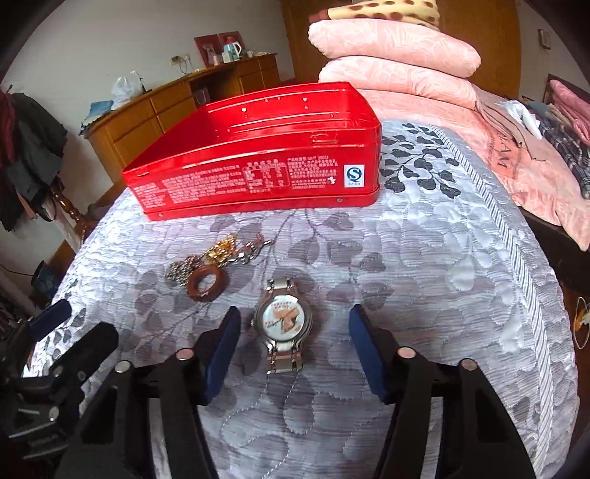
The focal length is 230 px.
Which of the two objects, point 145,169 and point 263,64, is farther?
point 263,64

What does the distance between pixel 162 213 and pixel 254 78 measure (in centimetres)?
247.9

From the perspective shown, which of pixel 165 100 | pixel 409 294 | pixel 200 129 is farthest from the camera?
pixel 165 100

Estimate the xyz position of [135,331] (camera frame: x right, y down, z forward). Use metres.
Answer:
(-0.122, 0.062, 0.134)

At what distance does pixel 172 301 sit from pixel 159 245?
7.4 centimetres

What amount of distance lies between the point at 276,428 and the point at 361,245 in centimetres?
12.8

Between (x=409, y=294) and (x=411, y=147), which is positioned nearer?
(x=409, y=294)

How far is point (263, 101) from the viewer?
12.05 inches

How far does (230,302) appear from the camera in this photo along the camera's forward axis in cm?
14.2

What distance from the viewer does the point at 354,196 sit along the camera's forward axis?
0.173 m

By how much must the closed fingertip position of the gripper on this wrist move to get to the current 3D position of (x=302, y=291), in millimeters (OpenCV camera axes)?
(4, -11, 11)

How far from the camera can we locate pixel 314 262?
0.153 meters

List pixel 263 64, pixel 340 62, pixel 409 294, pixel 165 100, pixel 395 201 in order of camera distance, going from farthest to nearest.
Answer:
pixel 263 64, pixel 165 100, pixel 340 62, pixel 395 201, pixel 409 294

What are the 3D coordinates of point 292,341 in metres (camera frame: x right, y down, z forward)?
(-0.001, 0.045, 0.107)

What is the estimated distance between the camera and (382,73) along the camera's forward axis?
1.928ft

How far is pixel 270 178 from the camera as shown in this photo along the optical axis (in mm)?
168

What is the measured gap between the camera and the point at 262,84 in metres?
2.030

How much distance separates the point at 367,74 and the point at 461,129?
0.399m

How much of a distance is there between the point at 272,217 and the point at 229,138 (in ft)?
0.812

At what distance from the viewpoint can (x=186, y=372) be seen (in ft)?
0.211

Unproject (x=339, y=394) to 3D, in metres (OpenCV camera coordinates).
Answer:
(0.023, 0.073, 0.097)

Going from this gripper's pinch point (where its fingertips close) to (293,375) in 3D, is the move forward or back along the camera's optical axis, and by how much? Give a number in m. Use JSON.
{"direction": "back", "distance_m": 0.022}

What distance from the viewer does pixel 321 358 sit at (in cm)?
11.1

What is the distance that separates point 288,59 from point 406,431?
14.439 ft

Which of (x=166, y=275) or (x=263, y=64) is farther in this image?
(x=263, y=64)

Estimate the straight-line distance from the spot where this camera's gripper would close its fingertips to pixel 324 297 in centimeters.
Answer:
1.9

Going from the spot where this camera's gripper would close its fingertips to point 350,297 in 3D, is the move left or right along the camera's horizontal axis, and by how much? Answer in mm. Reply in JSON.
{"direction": "right", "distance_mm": 32}
